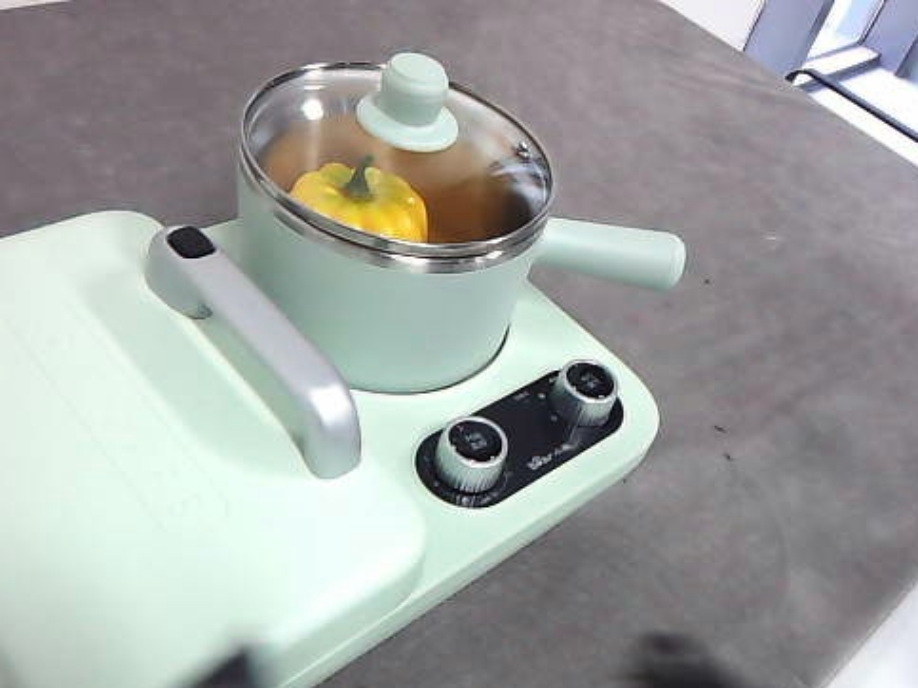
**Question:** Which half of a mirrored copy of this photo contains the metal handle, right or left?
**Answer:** right

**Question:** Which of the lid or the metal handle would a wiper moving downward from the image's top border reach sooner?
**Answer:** the lid

